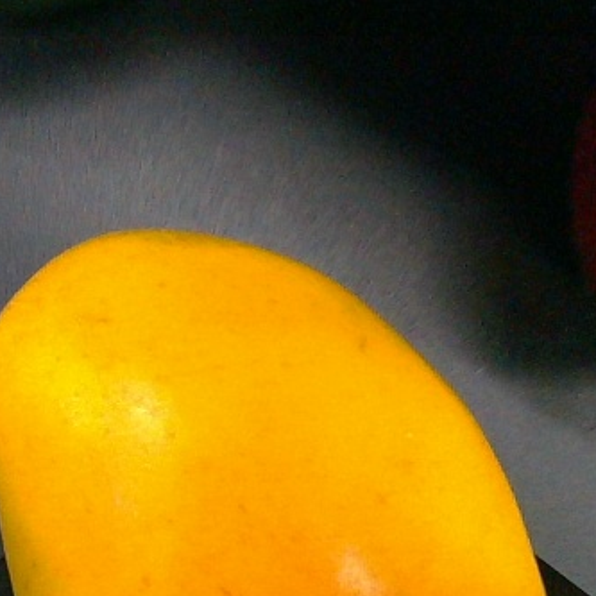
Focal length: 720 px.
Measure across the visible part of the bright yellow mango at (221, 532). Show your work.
True size ≈ 5.6 cm
Endpoints: (8, 560), (512, 494)
Size in the image = sqrt((512 - 8)^2 + (560 - 494)^2) = 508 px
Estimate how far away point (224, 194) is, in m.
0.13
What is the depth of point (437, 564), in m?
0.07
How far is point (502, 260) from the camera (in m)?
0.13
